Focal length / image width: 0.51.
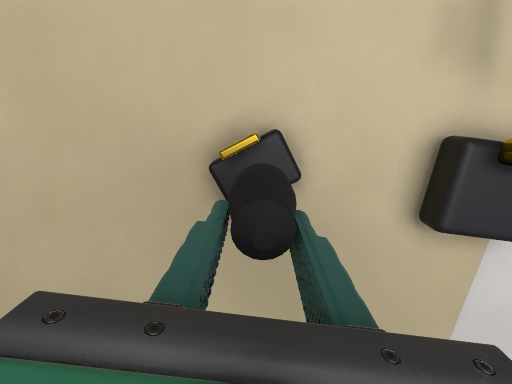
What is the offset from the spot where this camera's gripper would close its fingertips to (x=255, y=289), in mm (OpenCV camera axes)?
(-3, 127, 207)

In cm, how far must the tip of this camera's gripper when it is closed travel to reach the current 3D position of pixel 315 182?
18.2

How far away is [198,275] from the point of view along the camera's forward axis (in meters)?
0.108

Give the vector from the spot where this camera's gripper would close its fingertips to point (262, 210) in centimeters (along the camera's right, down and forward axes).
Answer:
(0.1, -1.2, -6.8)

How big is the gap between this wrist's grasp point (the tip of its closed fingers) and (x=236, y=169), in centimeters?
13.3

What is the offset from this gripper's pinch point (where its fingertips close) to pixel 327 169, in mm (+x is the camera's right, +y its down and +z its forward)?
(93, -51, 156)

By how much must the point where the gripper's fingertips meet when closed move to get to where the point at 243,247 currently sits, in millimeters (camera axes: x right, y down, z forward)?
(-9, 8, -62)

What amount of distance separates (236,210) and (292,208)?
36 mm

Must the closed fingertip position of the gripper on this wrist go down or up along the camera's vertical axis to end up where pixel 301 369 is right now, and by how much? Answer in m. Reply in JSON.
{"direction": "down", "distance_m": 0.018}

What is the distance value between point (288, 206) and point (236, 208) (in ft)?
0.096

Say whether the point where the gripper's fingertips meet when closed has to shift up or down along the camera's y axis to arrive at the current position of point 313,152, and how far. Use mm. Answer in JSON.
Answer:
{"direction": "up", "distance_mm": 73}

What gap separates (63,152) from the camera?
14.13 inches

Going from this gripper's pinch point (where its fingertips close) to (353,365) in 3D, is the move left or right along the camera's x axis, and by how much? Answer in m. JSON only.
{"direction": "right", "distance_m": 0.020}

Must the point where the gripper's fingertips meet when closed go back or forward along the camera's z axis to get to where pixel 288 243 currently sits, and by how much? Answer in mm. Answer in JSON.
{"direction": "back", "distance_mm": 62}

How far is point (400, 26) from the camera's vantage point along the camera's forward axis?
12.49 inches

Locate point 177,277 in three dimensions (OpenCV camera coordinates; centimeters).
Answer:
(-3.0, 3.3, 10.4)

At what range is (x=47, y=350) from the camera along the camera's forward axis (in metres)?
0.057

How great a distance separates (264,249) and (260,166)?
0.255 feet

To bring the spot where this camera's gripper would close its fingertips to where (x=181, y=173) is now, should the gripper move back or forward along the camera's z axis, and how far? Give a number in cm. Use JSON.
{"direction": "forward", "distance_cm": 15.9}

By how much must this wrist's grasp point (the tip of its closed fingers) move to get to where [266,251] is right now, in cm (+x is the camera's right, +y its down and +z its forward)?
(0.3, 0.9, -6.7)
